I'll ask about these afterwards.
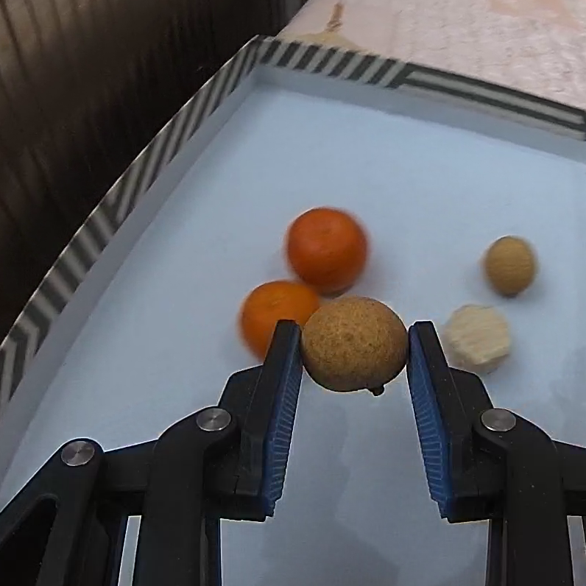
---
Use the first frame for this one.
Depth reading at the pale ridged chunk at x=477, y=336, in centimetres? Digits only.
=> 16.1
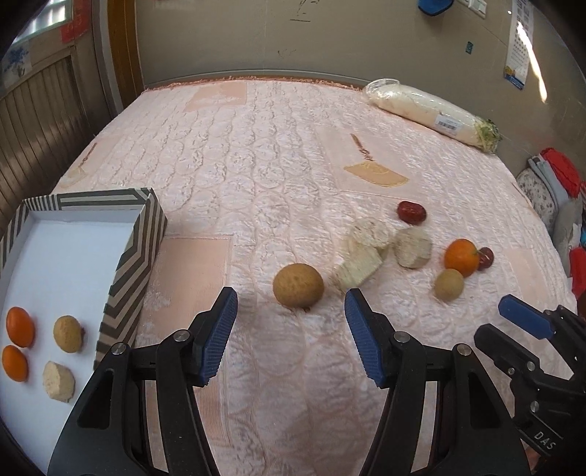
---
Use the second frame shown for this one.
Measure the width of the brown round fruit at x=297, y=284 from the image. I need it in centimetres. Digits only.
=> 2.7
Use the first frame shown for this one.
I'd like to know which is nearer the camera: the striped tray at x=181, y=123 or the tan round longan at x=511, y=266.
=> tan round longan
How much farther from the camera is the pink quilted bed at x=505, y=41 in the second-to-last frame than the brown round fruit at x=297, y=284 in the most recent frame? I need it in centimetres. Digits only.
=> 24.2
